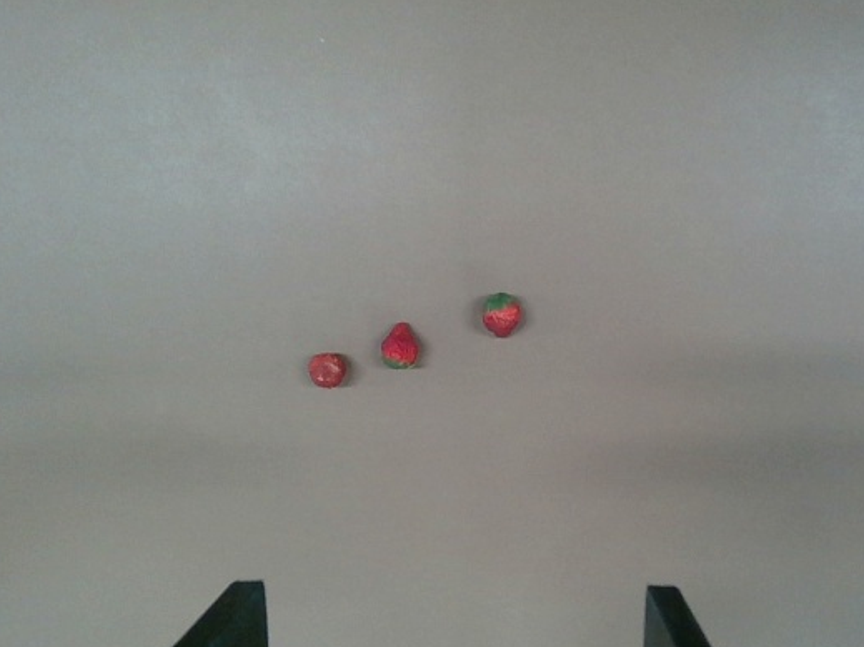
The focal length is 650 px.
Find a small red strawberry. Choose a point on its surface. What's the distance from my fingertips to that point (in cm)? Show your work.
Where the fingertips would meet: pixel (462, 599), depth ~ 16.4 cm
Small red strawberry: pixel (503, 311), depth ~ 53.7 cm
Ahead = object depth - fingertip depth = 53.7 - 16.4 = 37.3 cm
Right of the fingertips ~ 0.9 cm
Down from the fingertips ~ -10.4 cm
Total distance = sqrt(ahead**2 + right**2 + down**2) = sqrt(37.3**2 + 0.9**2 + (-10.4)**2) = 38.7 cm
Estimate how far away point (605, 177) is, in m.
0.53
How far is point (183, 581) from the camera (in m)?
0.62
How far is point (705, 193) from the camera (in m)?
0.53
